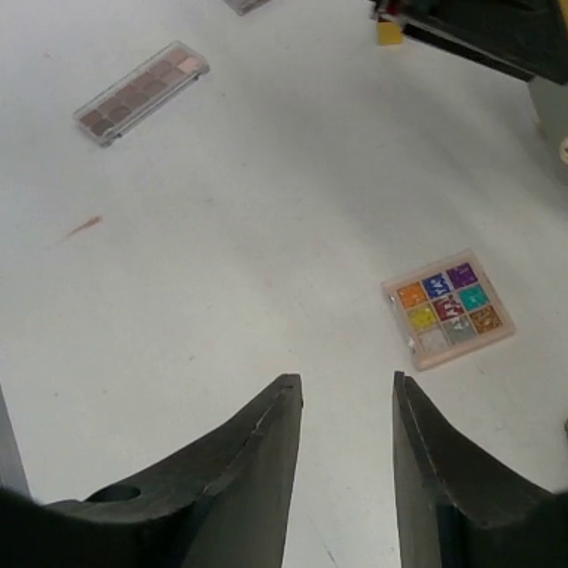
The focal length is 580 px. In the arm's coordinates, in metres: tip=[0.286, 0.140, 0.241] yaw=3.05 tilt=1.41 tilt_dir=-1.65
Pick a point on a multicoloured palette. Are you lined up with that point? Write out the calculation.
Multicoloured palette: at (448, 310)
Spot straight below the gripper: (398, 542)
Gap right in the image: about 0.038 m
Gap up in the image: about 0.151 m
Image right, in the arm's axes = (cos(yaw), sin(yaw)) = (cos(3.05), sin(3.05)) = (-0.996, 0.091)
Image up, in the arm's axes = (-sin(yaw), cos(yaw)) = (-0.091, -0.996)
Move = gap right * image right + gap up * image up = 0.038 * (-0.996, 0.091) + 0.151 * (-0.091, -0.996) = (-0.052, -0.147) m
Goal = tip + move = (0.286, 0.140) + (-0.052, -0.147) = (0.234, -0.007) m
Distance to move = sqrt((-0.052)^2 + (-0.147)^2) = 0.156 m
Lined up (within 0.02 m)? 0.156 >= 0.02, so no
